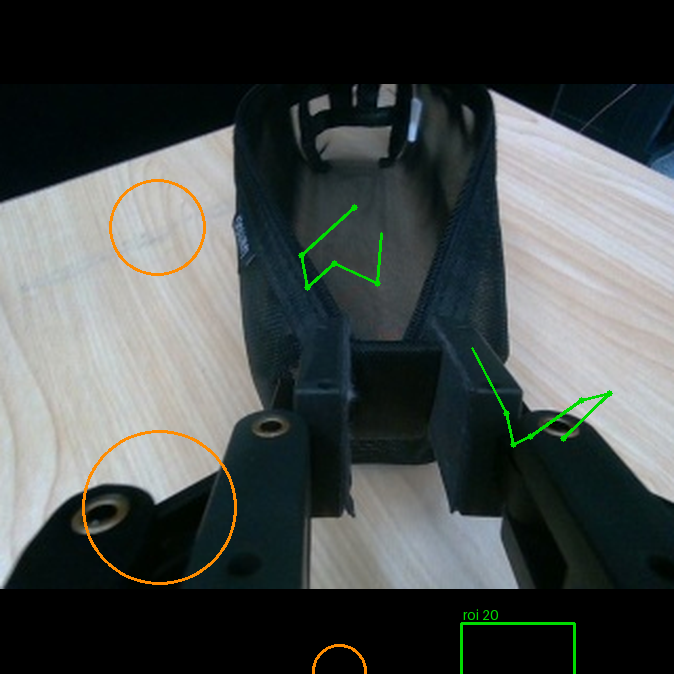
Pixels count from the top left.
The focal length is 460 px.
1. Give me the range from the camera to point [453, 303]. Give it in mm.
122
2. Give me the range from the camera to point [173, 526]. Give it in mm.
64
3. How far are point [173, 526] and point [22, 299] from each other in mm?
203
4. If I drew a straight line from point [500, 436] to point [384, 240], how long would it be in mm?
166
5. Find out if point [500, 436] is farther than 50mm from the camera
yep
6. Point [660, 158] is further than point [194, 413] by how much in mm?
1158
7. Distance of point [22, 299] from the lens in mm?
217
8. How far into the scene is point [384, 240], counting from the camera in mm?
229
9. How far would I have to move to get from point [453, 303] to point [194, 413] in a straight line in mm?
109
